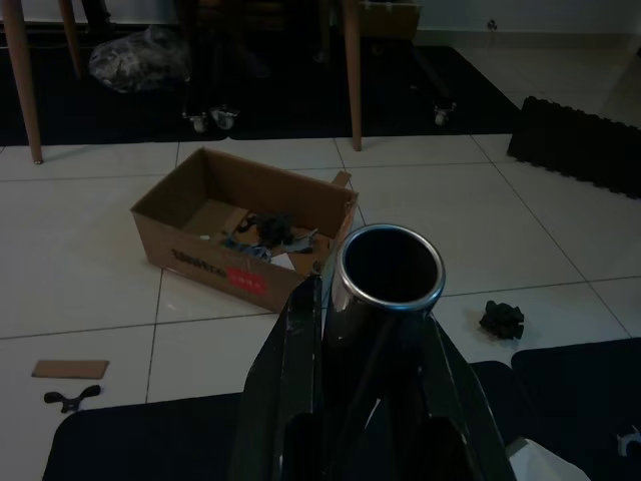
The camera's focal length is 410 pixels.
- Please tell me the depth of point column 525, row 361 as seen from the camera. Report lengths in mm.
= 883
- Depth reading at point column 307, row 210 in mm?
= 1058
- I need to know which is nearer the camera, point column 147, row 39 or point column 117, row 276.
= point column 117, row 276
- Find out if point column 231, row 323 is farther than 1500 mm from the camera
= no
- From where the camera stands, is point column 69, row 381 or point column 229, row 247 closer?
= point column 69, row 381
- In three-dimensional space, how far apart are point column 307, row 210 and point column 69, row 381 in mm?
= 635
